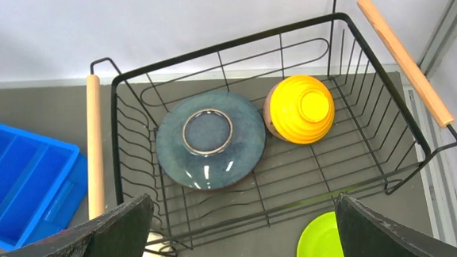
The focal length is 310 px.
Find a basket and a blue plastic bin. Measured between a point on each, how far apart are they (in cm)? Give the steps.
Basket: pixel (365, 159), depth: about 57.0 cm
Blue plastic bin: pixel (42, 170), depth: about 59.9 cm
Gap across the image: about 61.7 cm
Depth gap = 59.9 - 57.0 = 2.9 cm
Total distance = sqrt(gap across the image^2 + depth gap^2) = sqrt(61.7^2 + 2.9^2) = 61.8 cm
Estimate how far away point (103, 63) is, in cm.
72.1
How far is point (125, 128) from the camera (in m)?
0.674
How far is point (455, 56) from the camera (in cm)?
55.4
